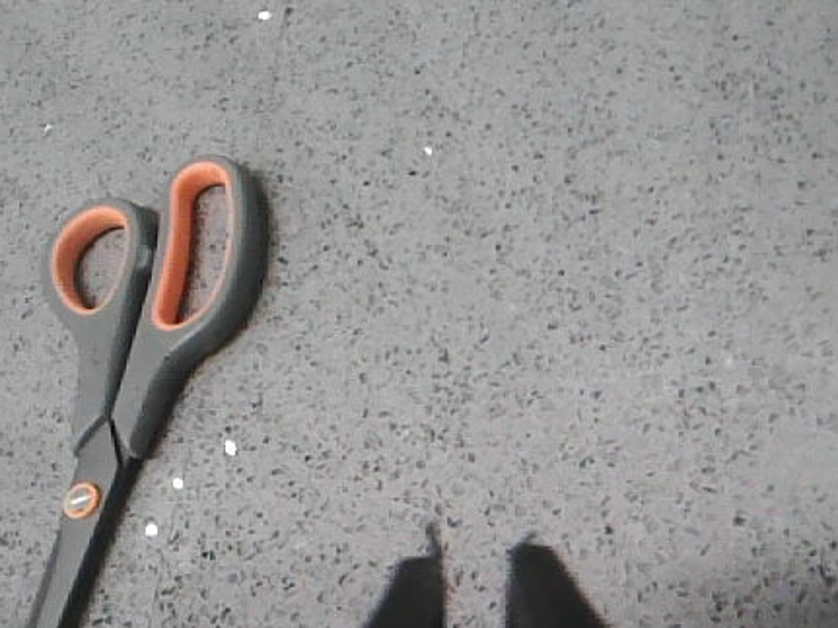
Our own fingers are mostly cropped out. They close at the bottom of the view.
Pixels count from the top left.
> What lateral offset do the fingertips have to make up to be aligned with the scissors at (x=139, y=350)?
Left by 10.2cm.
